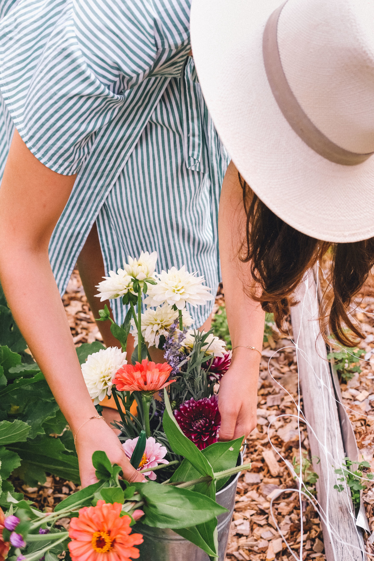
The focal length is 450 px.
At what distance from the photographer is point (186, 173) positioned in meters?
1.15

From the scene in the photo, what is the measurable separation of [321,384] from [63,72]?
3.97 feet

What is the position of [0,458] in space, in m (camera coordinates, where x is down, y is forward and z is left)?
(0.43, 1.10, 0.45)

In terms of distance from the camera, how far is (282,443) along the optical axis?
1.74m

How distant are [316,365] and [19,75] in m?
1.33

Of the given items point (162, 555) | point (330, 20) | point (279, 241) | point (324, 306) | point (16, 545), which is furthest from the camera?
point (324, 306)

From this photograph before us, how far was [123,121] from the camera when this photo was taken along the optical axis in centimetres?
97

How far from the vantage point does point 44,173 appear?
750mm

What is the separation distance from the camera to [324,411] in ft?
4.65

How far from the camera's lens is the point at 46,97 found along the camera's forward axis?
718mm

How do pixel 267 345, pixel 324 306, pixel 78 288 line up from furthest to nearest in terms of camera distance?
pixel 78 288 → pixel 267 345 → pixel 324 306

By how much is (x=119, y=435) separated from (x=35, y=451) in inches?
25.0

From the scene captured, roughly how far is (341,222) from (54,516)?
556 mm

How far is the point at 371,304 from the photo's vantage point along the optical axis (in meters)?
2.04

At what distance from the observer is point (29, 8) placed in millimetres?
820

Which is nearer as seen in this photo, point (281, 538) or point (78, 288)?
point (281, 538)

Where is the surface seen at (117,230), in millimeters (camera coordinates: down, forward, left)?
(-135, 1222, 187)

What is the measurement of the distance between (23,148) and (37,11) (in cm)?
27

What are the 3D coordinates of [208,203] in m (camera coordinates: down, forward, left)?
(-0.23, 1.34, -0.06)

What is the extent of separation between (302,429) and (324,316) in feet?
3.02

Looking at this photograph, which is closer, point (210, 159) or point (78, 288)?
point (210, 159)

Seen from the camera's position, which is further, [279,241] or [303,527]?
[303,527]

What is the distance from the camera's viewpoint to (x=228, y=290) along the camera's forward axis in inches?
42.1
